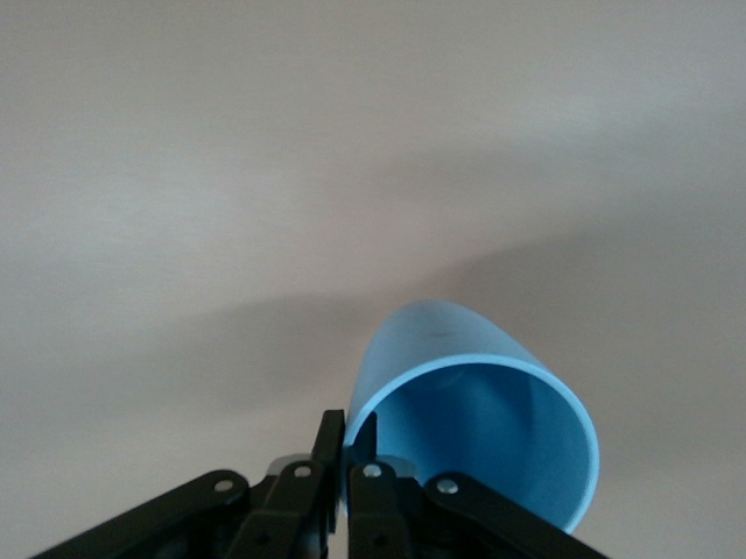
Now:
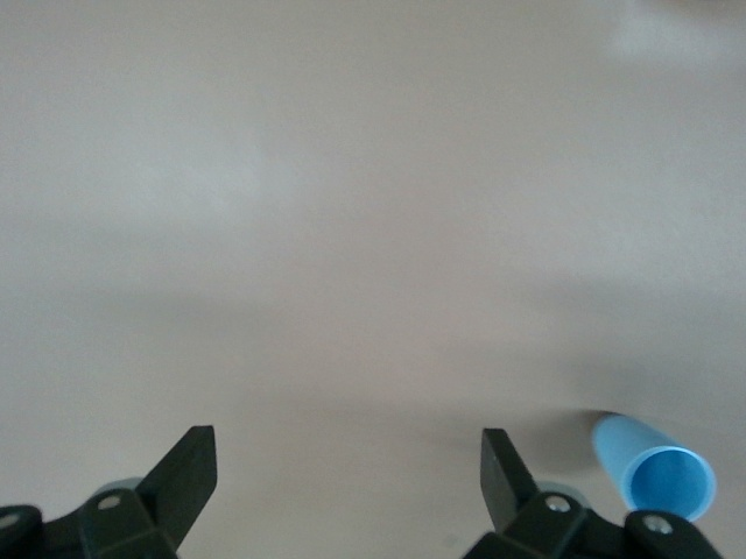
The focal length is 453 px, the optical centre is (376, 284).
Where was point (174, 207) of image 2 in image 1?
[186, 332]
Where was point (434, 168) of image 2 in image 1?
[580, 141]
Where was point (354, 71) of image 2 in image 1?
[416, 19]
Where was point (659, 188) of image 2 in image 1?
out of view
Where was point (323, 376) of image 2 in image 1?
hidden
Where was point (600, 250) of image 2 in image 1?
out of view
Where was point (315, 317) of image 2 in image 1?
hidden
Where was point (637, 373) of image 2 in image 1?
out of view
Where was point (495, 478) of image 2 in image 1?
on the gripper
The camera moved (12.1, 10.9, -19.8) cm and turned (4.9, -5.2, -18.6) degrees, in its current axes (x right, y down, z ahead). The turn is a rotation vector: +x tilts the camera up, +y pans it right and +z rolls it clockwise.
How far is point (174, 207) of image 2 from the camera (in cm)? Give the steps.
In image 1: (186, 332)
Lens distortion: small
Without the rotation = (186, 332) rotated by (-4.9, 5.2, 18.6) degrees = (220, 313)
Parallax in y = 313 − 207 = 106 px
Pixels from centre = 313 − 284 = 29 px
Depth = (focal length × move down − pixels from centre × move ahead) ÷ parallax = (453 × 10.9 − 29 × (-19.8)) ÷ 106 = (4937.7 − (-574.2)) ÷ 106 = 5511.9 ÷ 106 = 52.0 cm
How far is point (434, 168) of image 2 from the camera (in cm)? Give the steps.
In image 1: (580, 141)
Lens distortion: small
Without the rotation = (580, 141) rotated by (-4.9, 5.2, 18.6) degrees = (658, 257)
Parallax in x = 658 − 434 = 224 px
Pixels from centre = 658 − 376 = 282 px
Depth = (focal length × move right − pixels from centre × move ahead) ÷ parallax = (453 × 12.1 − 282 × (-19.8)) ÷ 224 = (5481.3 − (-5583.6)) ÷ 224 = 11064.9 ÷ 224 = 49.4 cm
